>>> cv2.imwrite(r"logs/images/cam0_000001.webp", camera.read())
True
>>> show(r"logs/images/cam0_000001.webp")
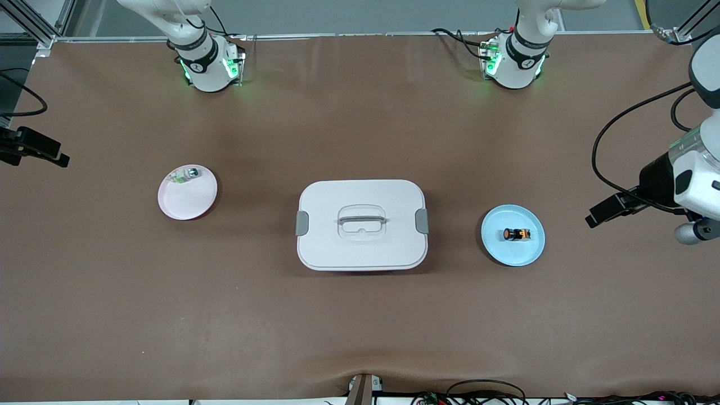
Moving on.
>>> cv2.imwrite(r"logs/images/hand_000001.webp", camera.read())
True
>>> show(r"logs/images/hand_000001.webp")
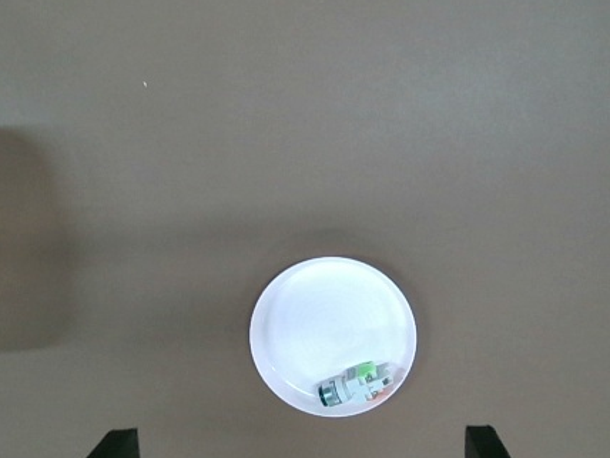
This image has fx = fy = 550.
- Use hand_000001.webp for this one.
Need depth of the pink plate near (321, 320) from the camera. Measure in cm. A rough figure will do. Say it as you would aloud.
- Sixty-two centimetres.
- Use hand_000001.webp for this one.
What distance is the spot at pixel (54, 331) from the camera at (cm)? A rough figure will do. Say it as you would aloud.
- Sixty-six centimetres.
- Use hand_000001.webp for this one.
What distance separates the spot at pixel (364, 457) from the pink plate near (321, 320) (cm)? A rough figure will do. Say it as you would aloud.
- Eighteen centimetres.
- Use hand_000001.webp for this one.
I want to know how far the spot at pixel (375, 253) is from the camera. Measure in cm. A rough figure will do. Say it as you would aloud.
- Sixty-one centimetres.
